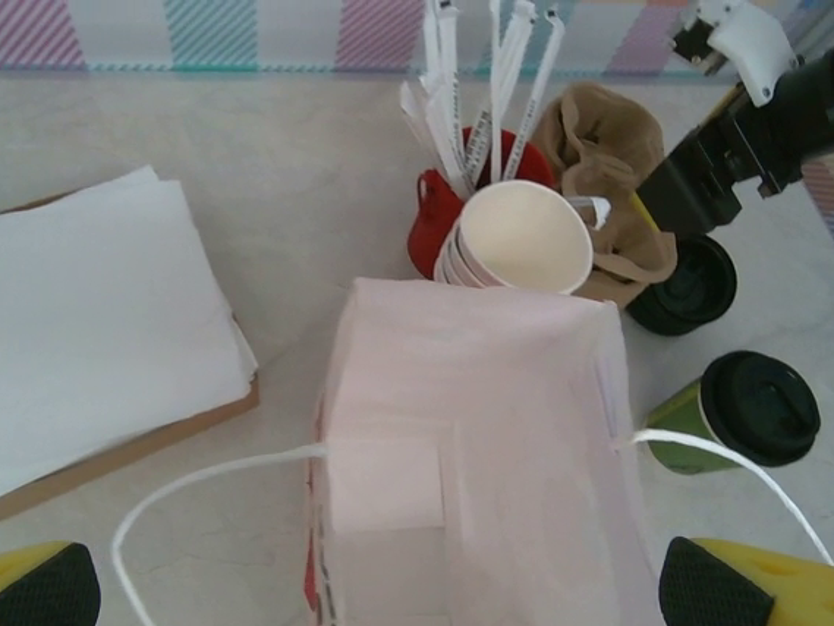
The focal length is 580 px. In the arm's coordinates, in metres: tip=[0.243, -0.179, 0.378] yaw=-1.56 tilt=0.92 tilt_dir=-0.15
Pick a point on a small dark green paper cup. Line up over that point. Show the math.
Small dark green paper cup: pixel (749, 403)
Where the gripper would land: (275, 616)
Offset right in the picture ~ 0.321 m
Offset up in the picture ~ 0.135 m
Picture right, in the arm's axes = (cos(yaw), sin(yaw)) = (cos(-1.56), sin(-1.56)) = (0.011, -1.000)
Picture up, in the arm's axes = (-sin(yaw), cos(yaw)) = (1.000, 0.011)
Move = offset right * picture right + offset up * picture up = 0.321 * (0.011, -1.000) + 0.135 * (1.000, 0.011) = (0.139, -0.320) m
Target = tip + move = (0.243, -0.179) + (0.139, -0.320) = (0.382, -0.499) m
Distance to move = sqrt(0.139**2 + (-0.320)**2) = 0.349 m
Lined up already (within 0.02 m)? 0.349 >= 0.02, so no
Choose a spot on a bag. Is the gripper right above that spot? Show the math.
Bag: pixel (497, 402)
Where the gripper would land: (275, 616)
Offset right in the picture ~ 0.122 m
Offset up in the picture ~ 0.118 m
Picture right, in the arm's axes = (cos(yaw), sin(yaw)) = (cos(-1.56), sin(-1.56)) = (0.011, -1.000)
Picture up, in the arm's axes = (-sin(yaw), cos(yaw)) = (1.000, 0.011)
Move = offset right * picture right + offset up * picture up = 0.122 * (0.011, -1.000) + 0.118 * (1.000, 0.011) = (0.119, -0.121) m
Target = tip + move = (0.243, -0.179) + (0.119, -0.121) = (0.362, -0.300) m
Distance to move = sqrt(0.119**2 + (-0.121)**2) = 0.170 m
Lined up (within 0.02 m)? 0.170 >= 0.02, so no
